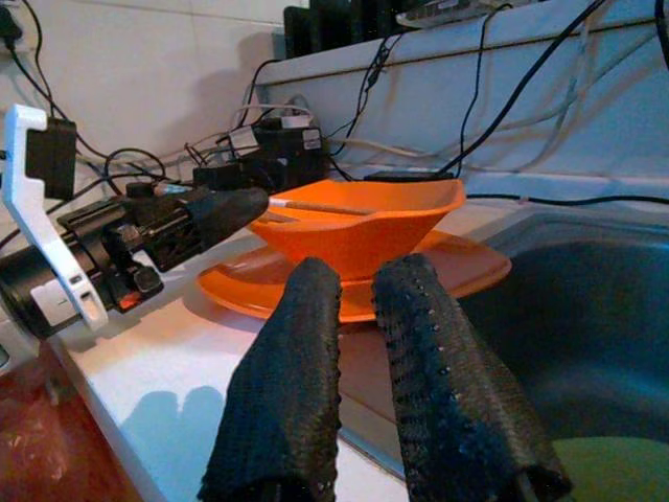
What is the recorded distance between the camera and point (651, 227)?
1.346ft

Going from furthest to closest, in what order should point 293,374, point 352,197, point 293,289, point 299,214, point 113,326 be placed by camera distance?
point 352,197 → point 299,214 → point 113,326 → point 293,289 → point 293,374

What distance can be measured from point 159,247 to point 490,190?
459 millimetres

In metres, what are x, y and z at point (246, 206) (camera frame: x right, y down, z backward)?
(-0.060, -0.028, -0.288)

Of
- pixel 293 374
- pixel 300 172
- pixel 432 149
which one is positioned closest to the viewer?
pixel 293 374

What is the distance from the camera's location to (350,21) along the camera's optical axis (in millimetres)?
745

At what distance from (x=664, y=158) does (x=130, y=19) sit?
2.638ft

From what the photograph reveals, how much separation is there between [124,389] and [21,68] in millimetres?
627

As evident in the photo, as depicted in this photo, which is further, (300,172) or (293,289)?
(300,172)

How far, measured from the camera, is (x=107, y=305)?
0.24 m

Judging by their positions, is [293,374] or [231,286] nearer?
[293,374]

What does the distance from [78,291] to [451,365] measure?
21.8 cm

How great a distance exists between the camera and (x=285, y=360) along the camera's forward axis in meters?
0.07

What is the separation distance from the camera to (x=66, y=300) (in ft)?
0.73

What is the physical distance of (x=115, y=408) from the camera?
0.22m

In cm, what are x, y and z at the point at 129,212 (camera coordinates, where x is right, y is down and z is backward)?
(-12.5, -2.1, -25.8)

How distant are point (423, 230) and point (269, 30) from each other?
0.78 meters

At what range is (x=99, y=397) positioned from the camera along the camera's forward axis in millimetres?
230

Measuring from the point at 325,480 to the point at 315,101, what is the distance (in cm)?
80.9

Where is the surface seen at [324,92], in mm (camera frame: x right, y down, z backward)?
(-17, -286, -778)

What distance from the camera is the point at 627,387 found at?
42.4cm

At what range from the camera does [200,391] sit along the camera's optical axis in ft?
0.74

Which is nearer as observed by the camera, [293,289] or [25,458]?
[293,289]
